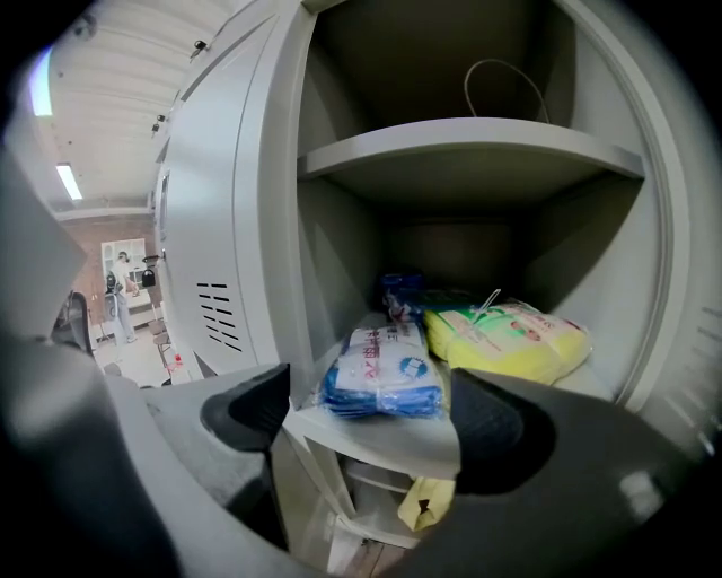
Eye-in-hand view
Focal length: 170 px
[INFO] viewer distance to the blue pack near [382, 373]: 4.8 inches.
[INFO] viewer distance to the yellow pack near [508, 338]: 4.6 inches.
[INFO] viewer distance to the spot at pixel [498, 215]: 13.1 inches.
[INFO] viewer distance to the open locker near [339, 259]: 8.9 inches.
